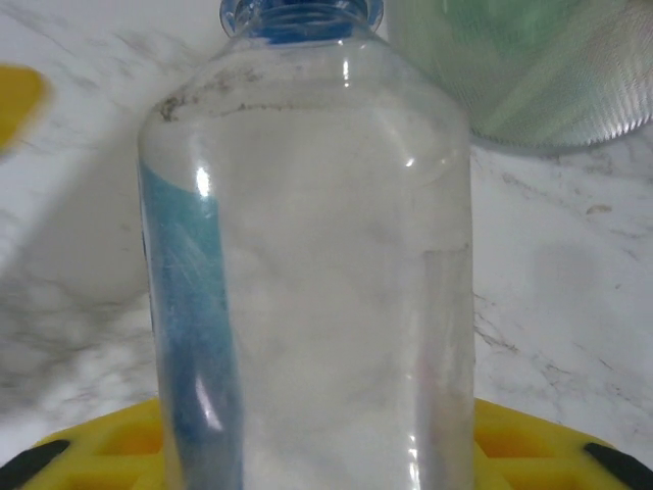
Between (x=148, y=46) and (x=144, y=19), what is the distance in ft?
0.09

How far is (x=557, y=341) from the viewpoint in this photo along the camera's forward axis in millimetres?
247

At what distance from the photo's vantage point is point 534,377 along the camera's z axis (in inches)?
9.63

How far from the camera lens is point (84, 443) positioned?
0.211ft

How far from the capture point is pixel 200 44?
0.33 meters

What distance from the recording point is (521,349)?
0.25 meters

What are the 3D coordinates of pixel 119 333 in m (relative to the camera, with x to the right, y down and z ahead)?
(-0.151, 0.062, 0.292)

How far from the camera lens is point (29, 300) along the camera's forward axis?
0.31 metres

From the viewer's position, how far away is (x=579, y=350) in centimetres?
24.4

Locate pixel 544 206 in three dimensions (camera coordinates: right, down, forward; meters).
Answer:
(0.144, -0.027, 0.264)

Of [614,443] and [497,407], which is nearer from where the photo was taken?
[497,407]

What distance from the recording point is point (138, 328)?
291mm

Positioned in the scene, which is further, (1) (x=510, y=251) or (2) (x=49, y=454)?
(1) (x=510, y=251)

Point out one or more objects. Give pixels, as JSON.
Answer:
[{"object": "clear bottle", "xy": [305, 255]}]

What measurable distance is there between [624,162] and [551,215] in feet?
0.20

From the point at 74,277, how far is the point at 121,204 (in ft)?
0.22

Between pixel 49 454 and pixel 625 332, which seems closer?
pixel 49 454
